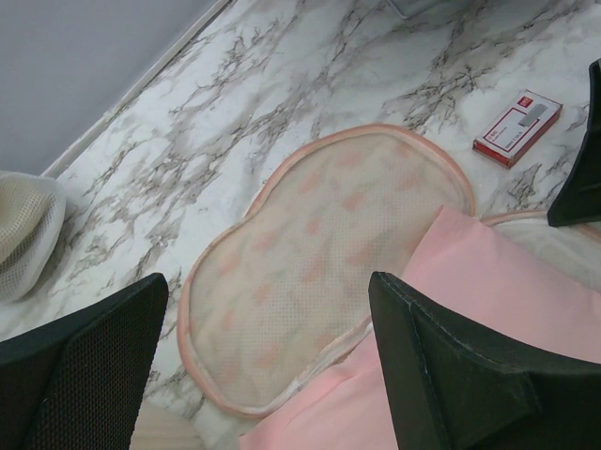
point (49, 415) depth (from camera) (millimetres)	72
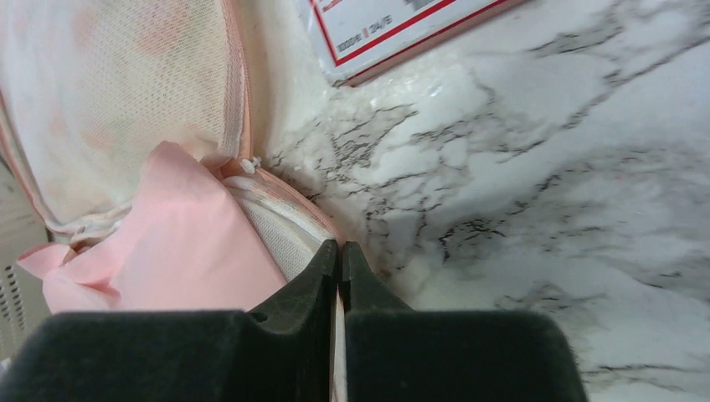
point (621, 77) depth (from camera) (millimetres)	97
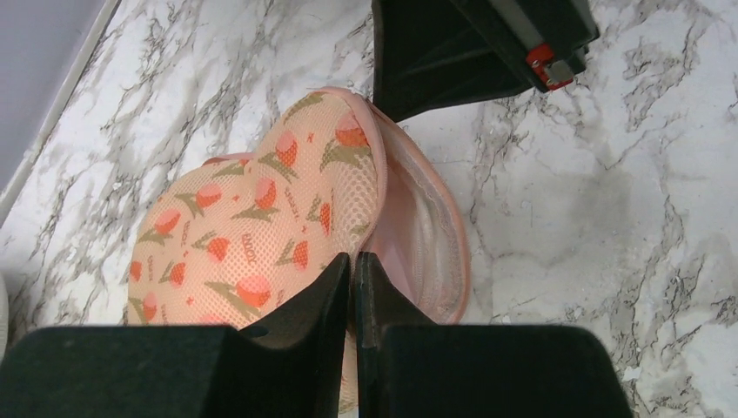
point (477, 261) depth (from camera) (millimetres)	273
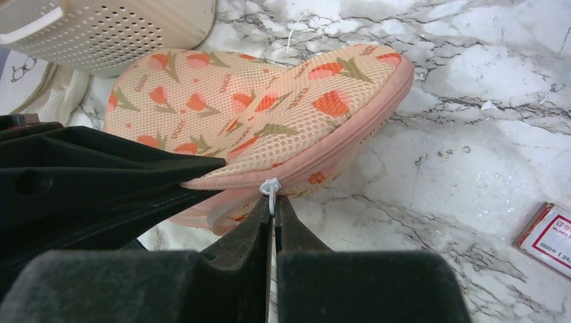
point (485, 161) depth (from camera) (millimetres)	223
